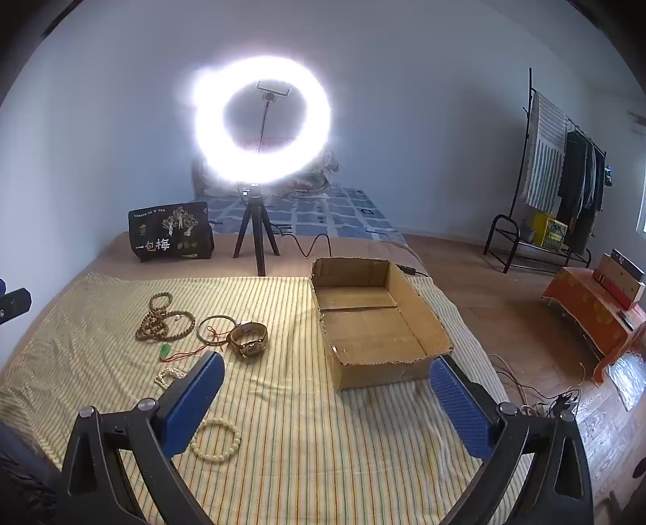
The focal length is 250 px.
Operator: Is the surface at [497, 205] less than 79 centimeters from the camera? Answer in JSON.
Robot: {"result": false}
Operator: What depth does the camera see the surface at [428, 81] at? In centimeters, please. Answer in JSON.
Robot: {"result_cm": 128.8}
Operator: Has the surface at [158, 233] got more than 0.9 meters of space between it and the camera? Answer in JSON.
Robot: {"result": false}
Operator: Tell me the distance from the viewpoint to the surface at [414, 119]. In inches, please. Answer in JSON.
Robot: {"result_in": 57.7}
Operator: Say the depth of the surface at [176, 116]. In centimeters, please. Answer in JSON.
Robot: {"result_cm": 82.4}
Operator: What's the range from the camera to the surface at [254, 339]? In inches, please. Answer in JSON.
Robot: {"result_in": 14.7}
